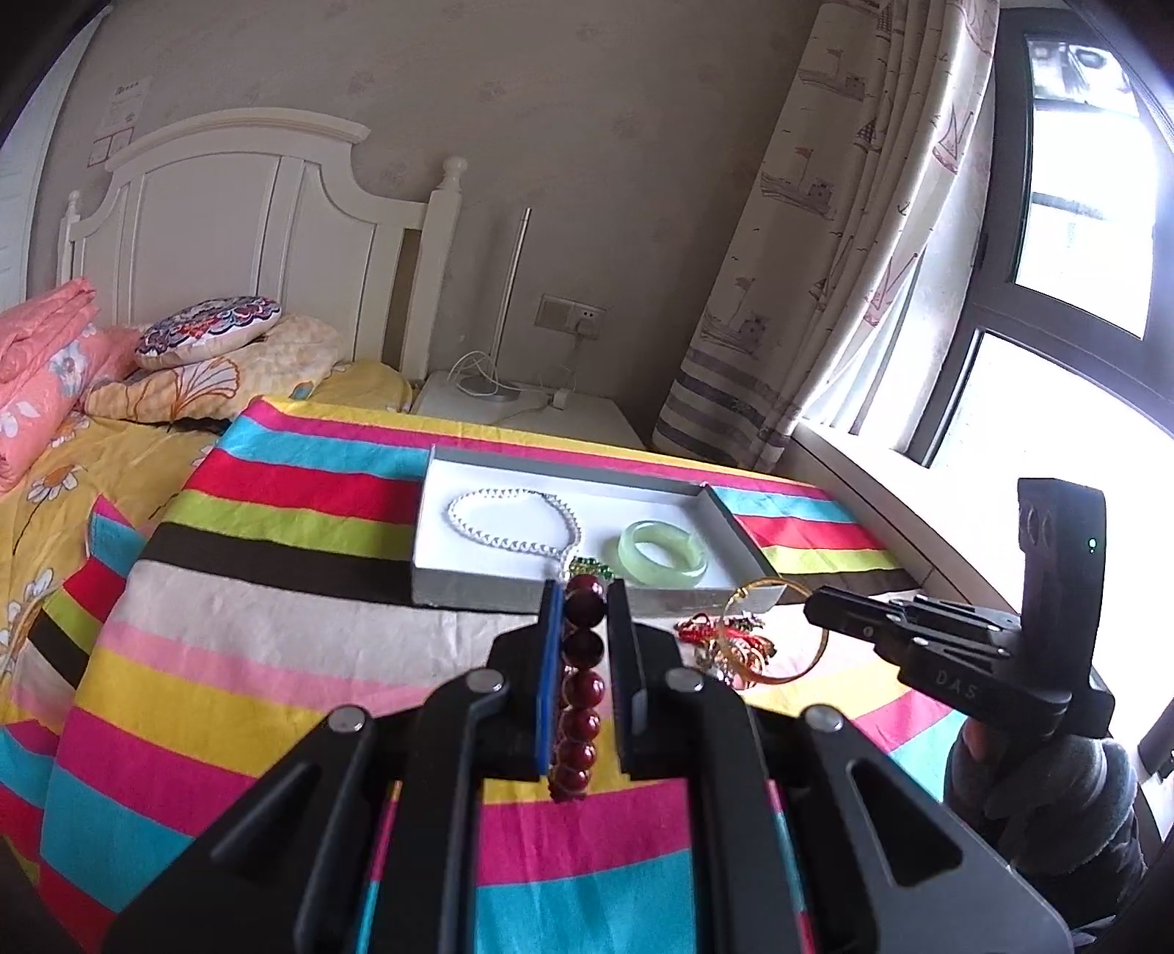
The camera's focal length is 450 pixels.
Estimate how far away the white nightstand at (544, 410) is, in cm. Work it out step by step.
Real span ≈ 51.5 cm
Edge pixels: (421, 391), (628, 424)
Apparent span = √((628 − 421)² + (424 − 391)²) = 210 px
Distance from the camera = focal length × real span ÷ apparent span = 450 × 51.5 ÷ 210 = 110.4 cm
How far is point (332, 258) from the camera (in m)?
0.91
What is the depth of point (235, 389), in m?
0.63
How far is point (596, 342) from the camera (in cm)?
119.9
